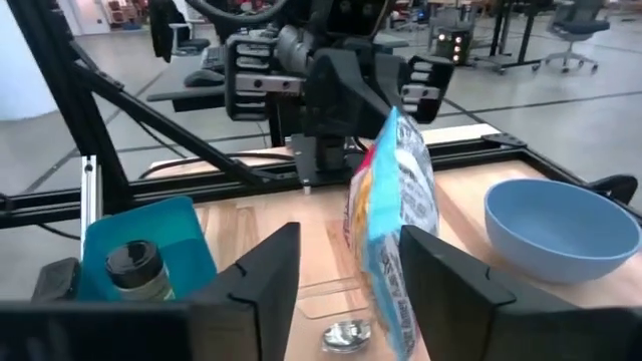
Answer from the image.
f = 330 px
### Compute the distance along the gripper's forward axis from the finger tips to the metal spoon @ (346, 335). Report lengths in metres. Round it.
The fingertips would draw level with the metal spoon @ (346, 335) after a forward move of 0.15 m.

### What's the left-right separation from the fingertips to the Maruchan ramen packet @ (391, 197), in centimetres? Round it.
Compared with the fingertips, the Maruchan ramen packet @ (391, 197) sits off to the side by 2 cm right.

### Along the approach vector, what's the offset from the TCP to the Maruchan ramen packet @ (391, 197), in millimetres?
The along-axis distance from the fingertips to the Maruchan ramen packet @ (391, 197) works out to 25 mm.

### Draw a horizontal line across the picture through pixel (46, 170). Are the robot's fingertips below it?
Yes.

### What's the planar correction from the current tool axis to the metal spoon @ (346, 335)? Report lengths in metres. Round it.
To center the metal spoon @ (346, 335) on the tool axis, the gripper moves 0.01 m right and 0.19 m down.

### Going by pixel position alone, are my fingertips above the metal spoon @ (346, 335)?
Yes.

